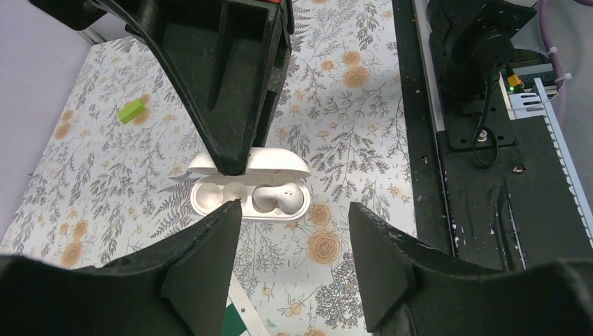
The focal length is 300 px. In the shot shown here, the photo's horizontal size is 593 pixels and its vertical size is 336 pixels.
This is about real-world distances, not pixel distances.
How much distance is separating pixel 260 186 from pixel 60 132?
2.199ft

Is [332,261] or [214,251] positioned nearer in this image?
[214,251]

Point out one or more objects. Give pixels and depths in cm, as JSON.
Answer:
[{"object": "white charging case", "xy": [279, 163], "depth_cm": 15.1}]

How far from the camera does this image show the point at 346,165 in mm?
404

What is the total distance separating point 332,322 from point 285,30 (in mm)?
299

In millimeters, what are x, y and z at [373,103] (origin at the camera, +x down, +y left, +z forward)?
(-98, -108, 434)

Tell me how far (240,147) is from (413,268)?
0.331 ft

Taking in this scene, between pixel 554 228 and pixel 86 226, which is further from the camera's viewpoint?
pixel 86 226

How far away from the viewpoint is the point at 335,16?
0.530m

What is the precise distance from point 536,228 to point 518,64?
0.725 feet

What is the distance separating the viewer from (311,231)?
0.381m

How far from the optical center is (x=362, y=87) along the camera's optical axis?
0.450m

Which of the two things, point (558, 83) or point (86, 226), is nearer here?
point (558, 83)

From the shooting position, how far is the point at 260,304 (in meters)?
0.361

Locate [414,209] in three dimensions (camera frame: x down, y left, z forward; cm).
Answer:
(4.6, -14.0, 35.9)

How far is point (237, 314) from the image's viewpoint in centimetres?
36.2

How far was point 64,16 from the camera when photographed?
190 mm

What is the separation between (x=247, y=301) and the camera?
365 mm
